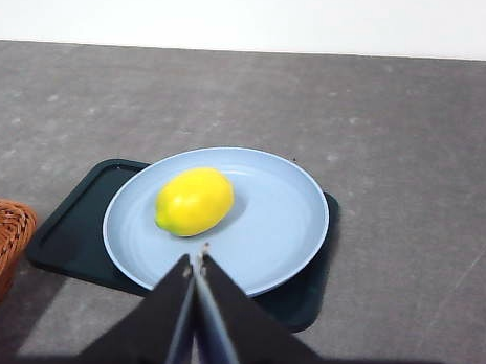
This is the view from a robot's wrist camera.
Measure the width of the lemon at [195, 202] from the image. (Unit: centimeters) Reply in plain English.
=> The width across the lemon at [195, 202] works out to 7.0 cm.
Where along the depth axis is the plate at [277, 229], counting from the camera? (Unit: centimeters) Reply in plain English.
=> Relative to the camera, the plate at [277, 229] sits at a depth of 42.3 cm.
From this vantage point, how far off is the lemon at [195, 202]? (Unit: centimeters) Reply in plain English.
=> The image puts the lemon at [195, 202] at a depth of 39.8 cm.
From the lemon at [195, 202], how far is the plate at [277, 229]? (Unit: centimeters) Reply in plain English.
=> The plate at [277, 229] lies at a distance from the lemon at [195, 202] of about 8.1 cm.
